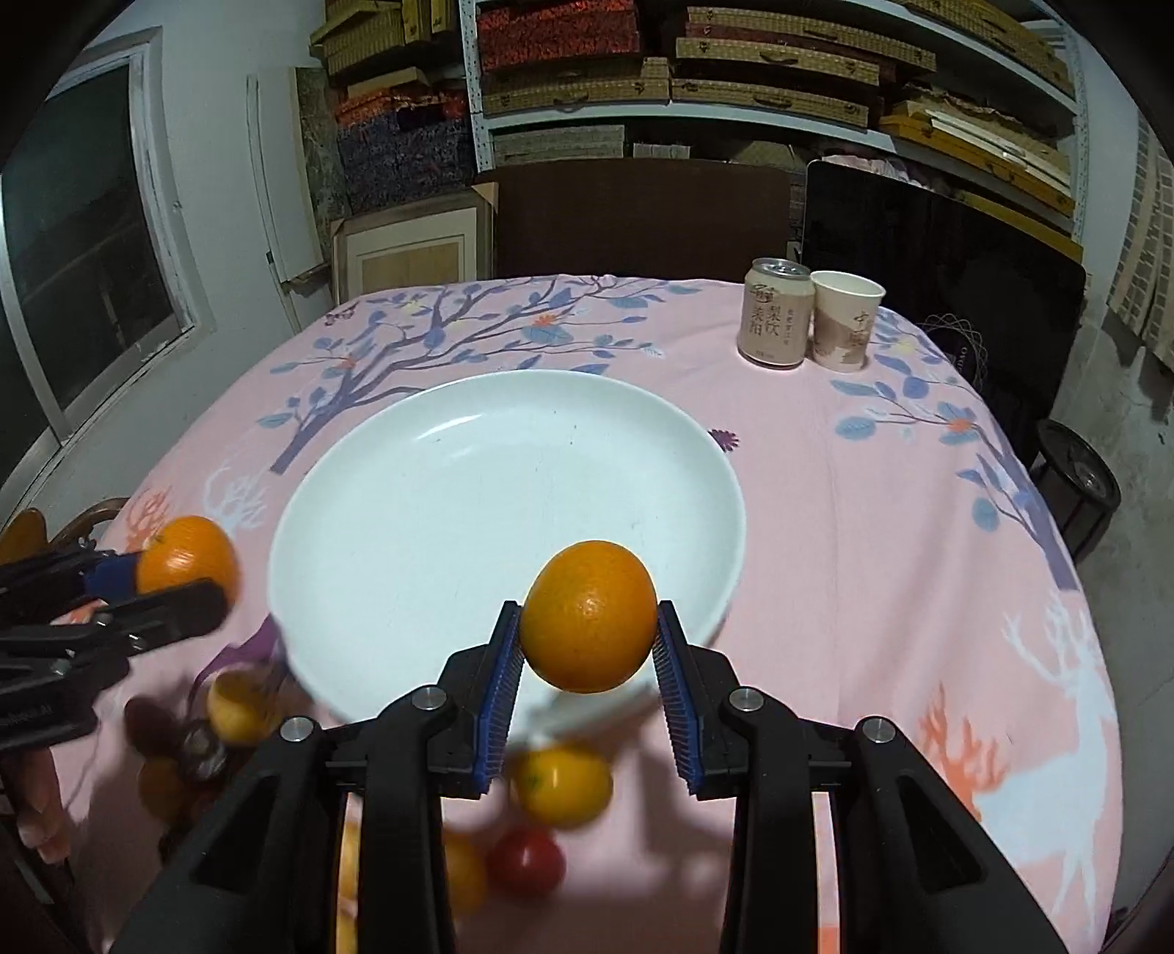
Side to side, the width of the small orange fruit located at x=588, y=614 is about 34 millimeters.
